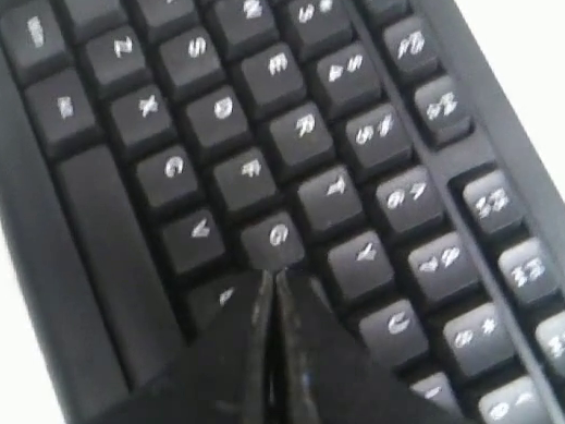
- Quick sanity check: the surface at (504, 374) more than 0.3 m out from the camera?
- no
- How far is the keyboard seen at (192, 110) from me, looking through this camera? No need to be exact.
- 0.15 m
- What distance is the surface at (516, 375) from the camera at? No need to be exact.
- 0.14 m
